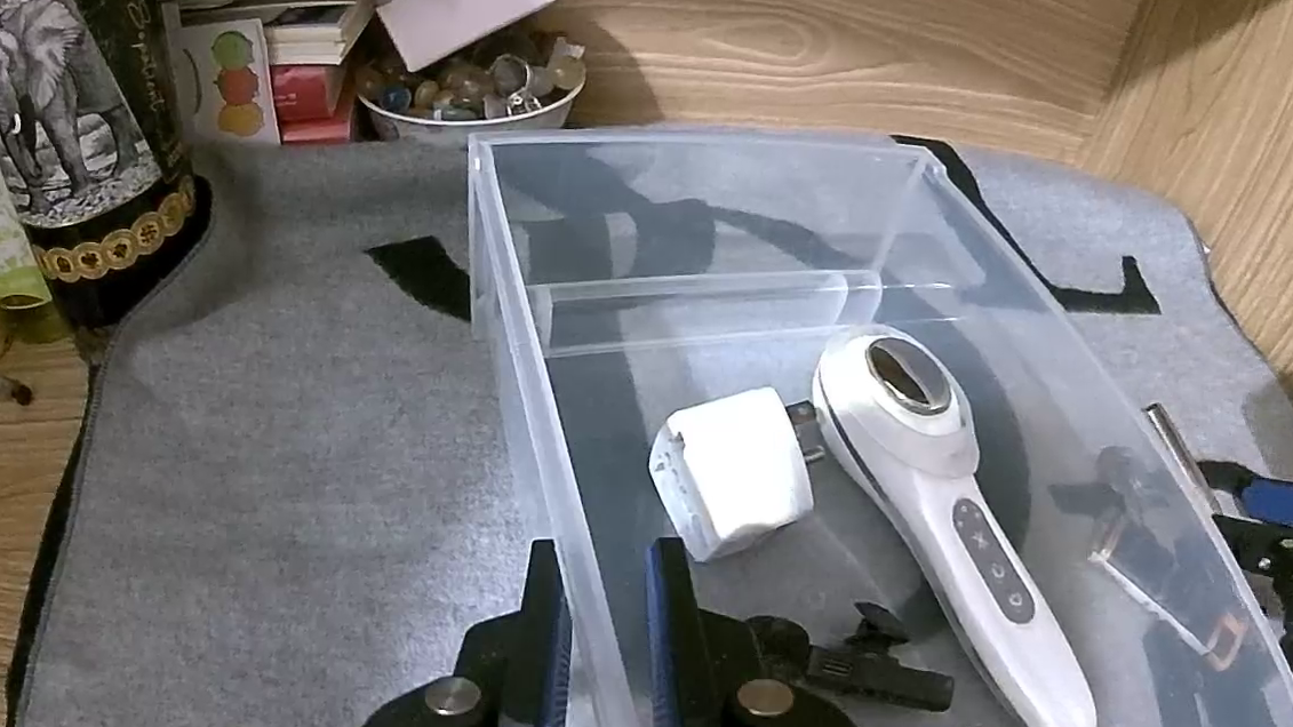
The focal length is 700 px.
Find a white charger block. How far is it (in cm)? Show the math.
Location: (727, 468)
Edges: (704, 402), (755, 542)
Span in the image = √((755 − 704)² + (542 − 402)²) = 149 px
True span ≈ 3.7 cm
Depth = focal length × true span / span in the image = 700 × 3.7 / 149 = 17.4 cm
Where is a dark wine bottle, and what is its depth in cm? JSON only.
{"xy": [86, 205], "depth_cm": 16.8}
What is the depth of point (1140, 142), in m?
0.38
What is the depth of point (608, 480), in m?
0.21
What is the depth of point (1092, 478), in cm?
16.6
